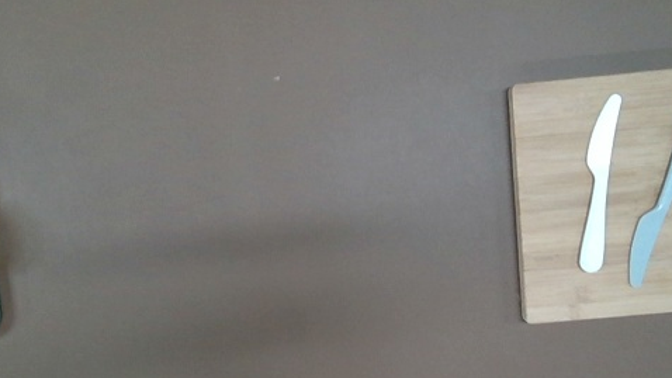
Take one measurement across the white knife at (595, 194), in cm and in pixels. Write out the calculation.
True size ≈ 16.9 cm
Edges: (587, 271), (607, 98)
Apparent size = √((607 - 587)² + (271 - 98)²) = 174 px
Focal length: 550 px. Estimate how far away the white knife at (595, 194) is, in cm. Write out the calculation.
Depth = focal length × true size / apparent size = 550 × 16.9 / 174 = 53.4 cm
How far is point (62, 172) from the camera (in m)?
0.561
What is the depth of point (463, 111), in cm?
54.1
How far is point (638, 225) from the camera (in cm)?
53.2
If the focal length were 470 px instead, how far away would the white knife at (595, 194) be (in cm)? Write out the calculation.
Depth = focal length × true size / apparent size = 470 × 16.9 / 174 = 45.6 cm
